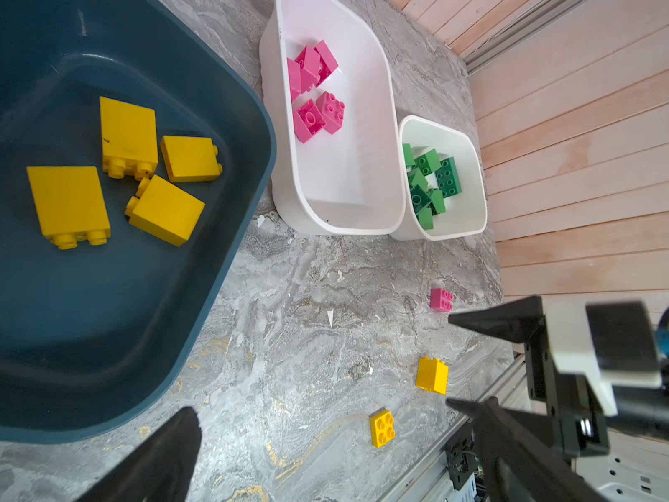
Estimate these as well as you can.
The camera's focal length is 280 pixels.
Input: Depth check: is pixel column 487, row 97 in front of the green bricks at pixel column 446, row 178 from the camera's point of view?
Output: Nope
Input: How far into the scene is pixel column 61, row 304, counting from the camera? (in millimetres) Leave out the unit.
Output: 188
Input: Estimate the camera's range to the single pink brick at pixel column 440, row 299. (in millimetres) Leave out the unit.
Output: 461
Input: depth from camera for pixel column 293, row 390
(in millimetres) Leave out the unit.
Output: 291
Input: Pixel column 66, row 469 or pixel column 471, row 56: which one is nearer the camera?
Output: pixel column 66, row 469
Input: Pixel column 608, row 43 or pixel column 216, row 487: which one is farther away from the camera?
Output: pixel column 608, row 43
